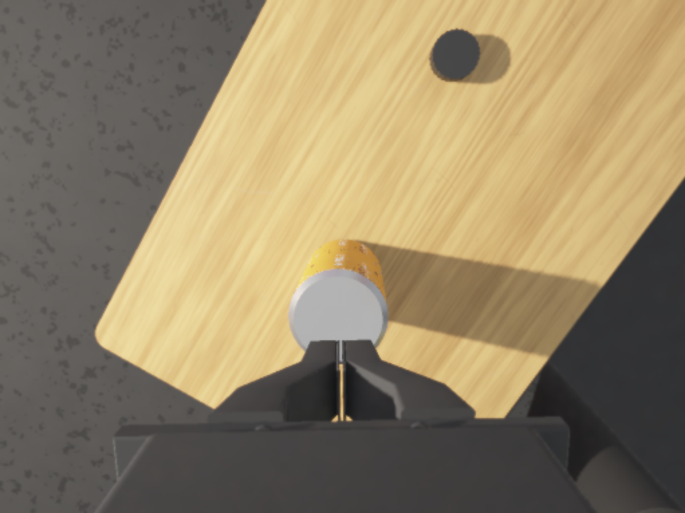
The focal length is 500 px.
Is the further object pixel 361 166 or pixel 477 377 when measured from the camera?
pixel 477 377

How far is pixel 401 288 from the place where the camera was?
442 mm

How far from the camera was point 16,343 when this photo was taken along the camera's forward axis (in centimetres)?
46.9

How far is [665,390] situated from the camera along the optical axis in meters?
1.417

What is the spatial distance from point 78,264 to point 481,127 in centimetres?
37.6

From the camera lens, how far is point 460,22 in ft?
1.297

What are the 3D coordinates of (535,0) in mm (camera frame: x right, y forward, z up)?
(152, 390, 202)

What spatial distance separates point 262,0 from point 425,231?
232 mm

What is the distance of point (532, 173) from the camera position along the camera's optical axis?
1.370 feet

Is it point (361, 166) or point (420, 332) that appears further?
point (420, 332)

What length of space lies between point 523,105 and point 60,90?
0.387 metres

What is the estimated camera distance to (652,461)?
4.803ft

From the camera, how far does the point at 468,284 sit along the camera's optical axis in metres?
0.439

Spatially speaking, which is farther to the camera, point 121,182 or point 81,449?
point 81,449

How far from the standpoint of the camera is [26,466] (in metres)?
0.496

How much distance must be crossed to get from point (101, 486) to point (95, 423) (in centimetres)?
7.0

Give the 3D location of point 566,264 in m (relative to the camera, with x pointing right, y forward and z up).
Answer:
(0.196, 0.432, -0.007)
